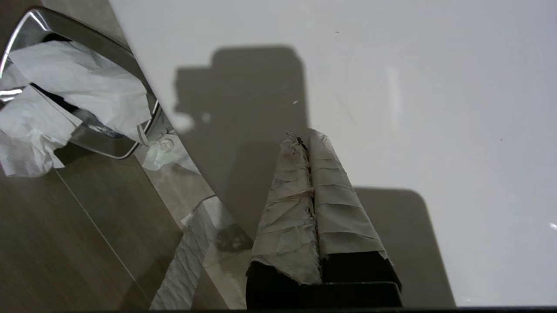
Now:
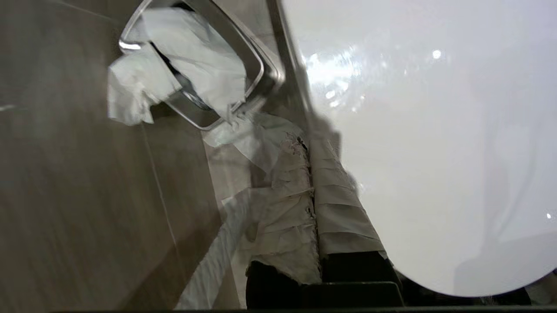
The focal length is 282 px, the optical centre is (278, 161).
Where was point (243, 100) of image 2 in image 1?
[151, 117]
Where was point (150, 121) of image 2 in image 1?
[62, 165]
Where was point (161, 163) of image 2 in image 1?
[94, 204]
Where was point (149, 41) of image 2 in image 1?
[29, 83]
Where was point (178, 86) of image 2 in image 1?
[78, 121]
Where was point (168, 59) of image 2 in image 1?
[60, 97]
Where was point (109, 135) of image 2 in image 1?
[12, 195]
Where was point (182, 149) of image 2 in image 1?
[118, 183]
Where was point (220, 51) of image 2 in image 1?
[113, 74]
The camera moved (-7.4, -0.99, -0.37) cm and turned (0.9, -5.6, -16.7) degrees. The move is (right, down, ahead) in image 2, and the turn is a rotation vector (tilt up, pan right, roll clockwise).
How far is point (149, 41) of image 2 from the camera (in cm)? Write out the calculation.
In image 1: (29, 83)
Lens distortion: small
Without the rotation = (29, 83) rotated by (-0.9, 5.6, 16.7) degrees = (104, 34)
Shift in x = 104 − 149 = -45 px
Pixels from centre = 104 − 278 = -174 px
Depth = (focal length × move right − pixels from centre × move ahead) / shift = (282 × (-7.4) − (-174) × (-0.37)) / (-45) = (-2086.8 − 64.38) / (-45) = -2151.18 / (-45) = 47.8 cm
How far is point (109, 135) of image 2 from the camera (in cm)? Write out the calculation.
In image 1: (12, 195)
Lens distortion: small
Without the rotation = (12, 195) rotated by (-0.9, 5.6, 16.7) degrees = (60, 129)
Shift in x = 60 − 109 = -49 px
Pixels from centre = 60 − 278 = -218 px
Depth = (focal length × move right − pixels from centre × move ahead) / shift = (282 × (-7.4) − (-218) × (-0.37)) / (-49) = (-2086.8 − 80.66) / (-49) = -2167.46 / (-49) = 44.2 cm
